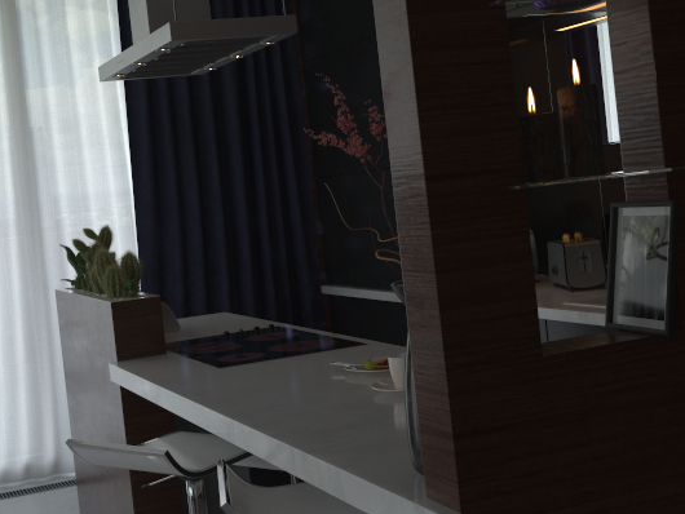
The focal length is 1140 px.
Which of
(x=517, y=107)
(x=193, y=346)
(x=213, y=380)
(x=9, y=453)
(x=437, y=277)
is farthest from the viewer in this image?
(x=9, y=453)

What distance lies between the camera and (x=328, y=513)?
7.56ft

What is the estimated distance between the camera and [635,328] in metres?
2.01

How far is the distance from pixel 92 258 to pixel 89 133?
58.0 inches

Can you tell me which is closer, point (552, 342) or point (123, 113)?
point (552, 342)

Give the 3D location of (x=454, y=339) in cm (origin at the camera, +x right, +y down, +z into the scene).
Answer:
(17, 13, 180)

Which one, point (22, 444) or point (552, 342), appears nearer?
point (552, 342)

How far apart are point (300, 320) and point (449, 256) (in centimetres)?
427

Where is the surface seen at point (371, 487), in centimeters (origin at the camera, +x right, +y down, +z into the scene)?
(5, 40, 203)

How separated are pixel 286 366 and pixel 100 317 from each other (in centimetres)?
92

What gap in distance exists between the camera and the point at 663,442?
1970mm

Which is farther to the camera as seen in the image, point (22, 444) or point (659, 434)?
point (22, 444)

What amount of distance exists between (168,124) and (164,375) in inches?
95.4

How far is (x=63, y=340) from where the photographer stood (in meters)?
4.72

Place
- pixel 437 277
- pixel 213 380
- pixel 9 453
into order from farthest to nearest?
pixel 9 453, pixel 213 380, pixel 437 277

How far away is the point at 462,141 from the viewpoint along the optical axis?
180cm

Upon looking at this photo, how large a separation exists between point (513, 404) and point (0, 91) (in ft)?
13.7

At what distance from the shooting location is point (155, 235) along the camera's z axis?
18.5 ft

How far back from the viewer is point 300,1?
19.1 ft

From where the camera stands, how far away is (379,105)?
5.19 m

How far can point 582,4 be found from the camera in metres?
1.94

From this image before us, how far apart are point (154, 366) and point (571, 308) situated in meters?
1.48

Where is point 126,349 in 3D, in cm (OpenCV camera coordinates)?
(-74, 32, 386)
